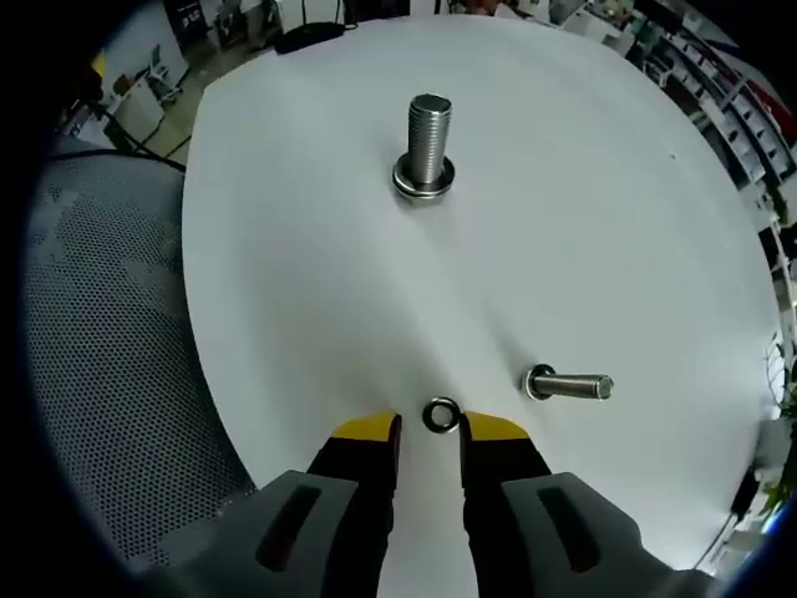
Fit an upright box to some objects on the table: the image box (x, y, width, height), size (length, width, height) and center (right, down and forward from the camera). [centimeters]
silver metal bolt: [521, 364, 93, 36], [1.8, 1.7, 6.1], [7.1, 3.8, 9.7] cm
silver metal bolt: [392, 93, 63, 113], [3.4, 2.7, 6.7], [1.3, -7.1, 12.3] cm

